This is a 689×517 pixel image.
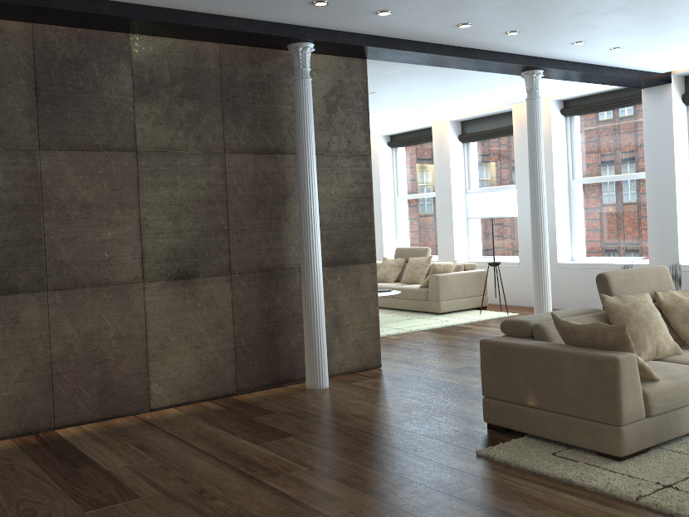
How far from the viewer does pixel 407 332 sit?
910cm

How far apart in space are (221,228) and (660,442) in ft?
11.6

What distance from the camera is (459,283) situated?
424 inches

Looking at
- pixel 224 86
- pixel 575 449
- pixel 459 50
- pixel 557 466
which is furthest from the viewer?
pixel 459 50

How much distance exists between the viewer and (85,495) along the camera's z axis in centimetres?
388

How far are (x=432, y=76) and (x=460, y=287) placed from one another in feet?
11.5

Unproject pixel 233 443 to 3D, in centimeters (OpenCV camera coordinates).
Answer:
(-71, 118, 474)

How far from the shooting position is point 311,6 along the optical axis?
5.41 meters

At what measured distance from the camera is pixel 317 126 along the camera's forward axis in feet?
21.5

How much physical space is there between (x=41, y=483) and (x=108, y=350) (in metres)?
1.46

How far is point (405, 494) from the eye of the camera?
3748 mm

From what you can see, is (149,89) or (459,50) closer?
(149,89)

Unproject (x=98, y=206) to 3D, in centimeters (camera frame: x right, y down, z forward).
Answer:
(-183, -38, 538)

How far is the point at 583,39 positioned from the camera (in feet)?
22.9

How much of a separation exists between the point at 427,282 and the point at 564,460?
671 centimetres

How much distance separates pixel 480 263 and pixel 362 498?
8.47 m

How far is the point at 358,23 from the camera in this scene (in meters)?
5.97

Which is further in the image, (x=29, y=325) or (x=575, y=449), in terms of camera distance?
(x=29, y=325)

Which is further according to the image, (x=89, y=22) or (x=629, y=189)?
(x=629, y=189)

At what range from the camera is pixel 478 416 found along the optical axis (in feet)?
16.9

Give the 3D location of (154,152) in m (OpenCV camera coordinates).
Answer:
(-1.47, -0.82, 5.64)

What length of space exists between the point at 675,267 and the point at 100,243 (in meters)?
6.44

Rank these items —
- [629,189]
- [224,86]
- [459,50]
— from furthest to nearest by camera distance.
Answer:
[629,189]
[459,50]
[224,86]
